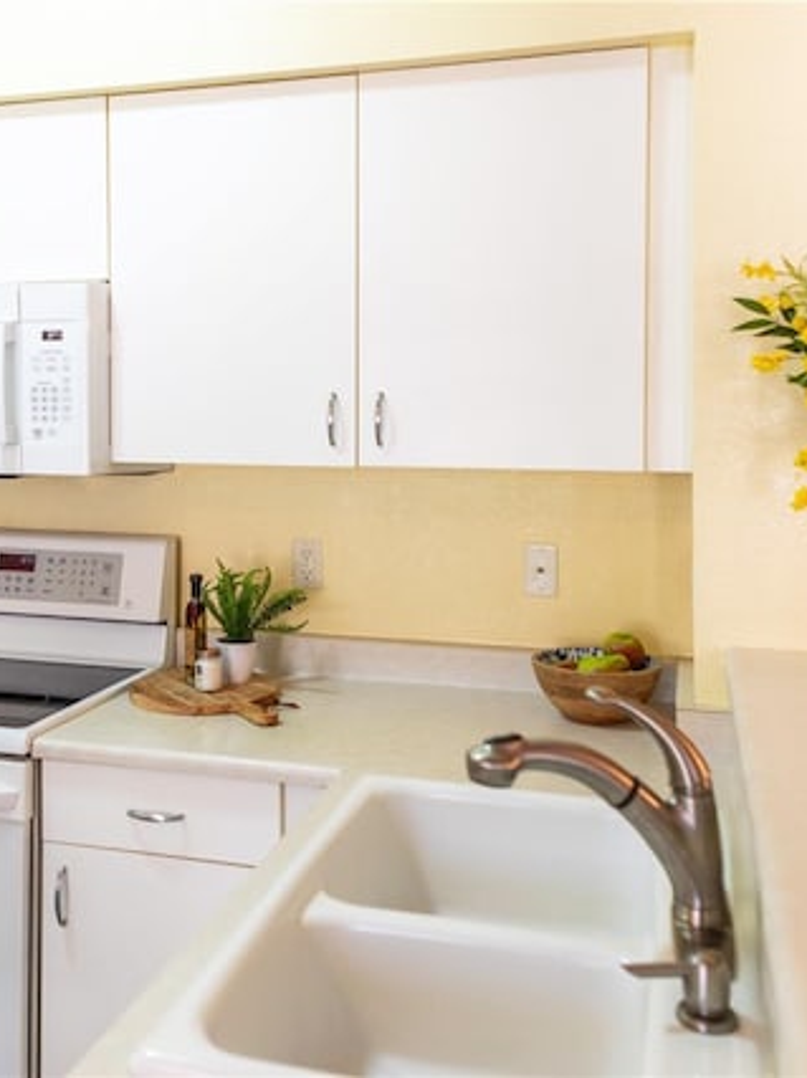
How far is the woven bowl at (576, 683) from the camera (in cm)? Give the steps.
Opposite edges: (531, 665), (658, 684)
Actual size ≈ 23.4 cm
Size in the image = √((658 − 531)² + (684 − 665)²) = 128 px
Focal length ≈ 1240 px
Depth = focal length × actual size / size in the image = 1240 × 23.4 / 128 = 226.7 cm
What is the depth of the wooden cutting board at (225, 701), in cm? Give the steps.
Opposite edges: (131, 684), (282, 704)
Actual size ≈ 29.0 cm
Size in the image = √((282 − 131)² + (704 − 684)²) = 152 px
Depth = focal length × actual size / size in the image = 1240 × 29.0 / 152 = 236.6 cm
